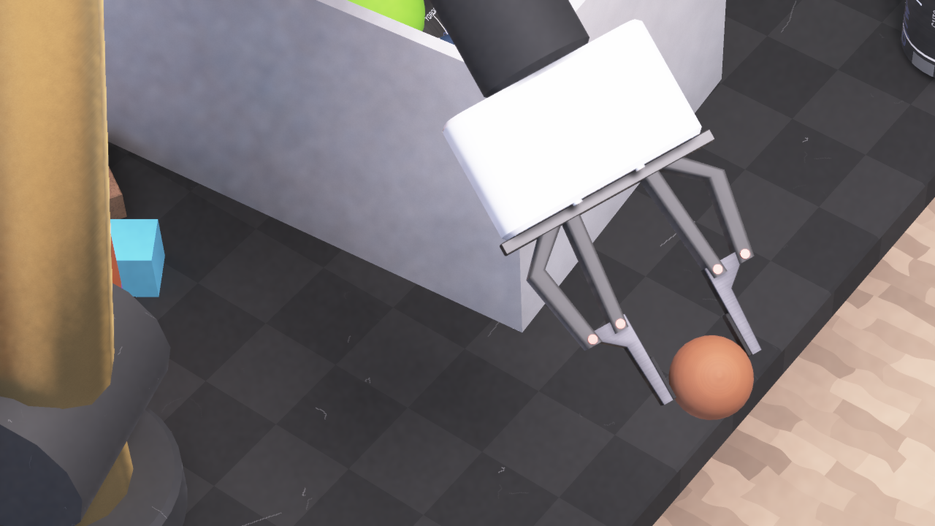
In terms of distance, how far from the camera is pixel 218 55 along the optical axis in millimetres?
1557

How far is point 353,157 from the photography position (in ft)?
5.082

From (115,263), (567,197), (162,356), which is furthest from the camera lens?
(115,263)

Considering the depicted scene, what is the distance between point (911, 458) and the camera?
2.551 metres

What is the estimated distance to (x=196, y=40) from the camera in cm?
155.8

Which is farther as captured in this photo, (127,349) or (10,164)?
(127,349)

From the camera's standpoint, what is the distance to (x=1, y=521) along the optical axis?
1421 millimetres

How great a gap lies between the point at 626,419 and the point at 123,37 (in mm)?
402

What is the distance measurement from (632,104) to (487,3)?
83 mm

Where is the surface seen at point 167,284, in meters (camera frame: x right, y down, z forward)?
(-0.192, 0.014, 1.614)

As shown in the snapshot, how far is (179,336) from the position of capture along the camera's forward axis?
1585 mm

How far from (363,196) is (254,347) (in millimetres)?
116

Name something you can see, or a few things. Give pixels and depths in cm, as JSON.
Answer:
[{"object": "ball", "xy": [711, 377], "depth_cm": 116.5}]

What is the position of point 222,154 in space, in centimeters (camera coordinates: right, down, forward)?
(-15.9, -7.0, 163.1)

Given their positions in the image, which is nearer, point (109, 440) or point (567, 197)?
point (567, 197)

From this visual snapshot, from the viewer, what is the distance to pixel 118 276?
1.532 meters

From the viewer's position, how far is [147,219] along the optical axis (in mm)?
1603

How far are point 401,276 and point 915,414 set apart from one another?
3.636 ft
